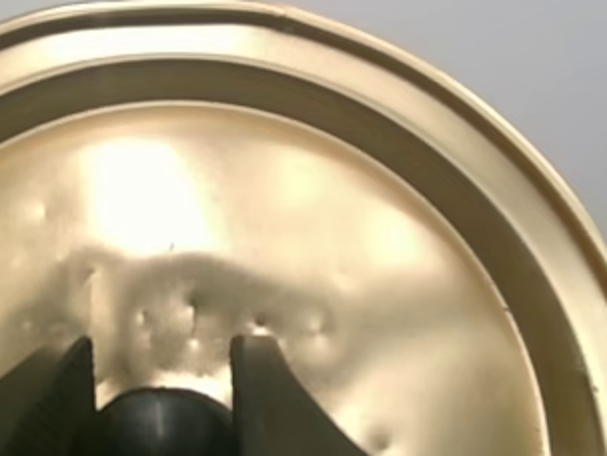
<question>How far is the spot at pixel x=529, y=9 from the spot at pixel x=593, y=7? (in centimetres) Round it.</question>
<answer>3 centimetres</answer>
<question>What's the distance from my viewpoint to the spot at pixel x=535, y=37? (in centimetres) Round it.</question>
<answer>35 centimetres</answer>
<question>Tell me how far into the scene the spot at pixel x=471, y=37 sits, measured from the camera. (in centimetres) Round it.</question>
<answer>35 centimetres</answer>
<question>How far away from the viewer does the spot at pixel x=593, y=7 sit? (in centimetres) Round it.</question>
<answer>35 centimetres</answer>
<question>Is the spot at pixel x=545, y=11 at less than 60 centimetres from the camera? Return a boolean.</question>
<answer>true</answer>
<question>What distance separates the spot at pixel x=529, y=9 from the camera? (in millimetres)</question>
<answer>351 millimetres</answer>
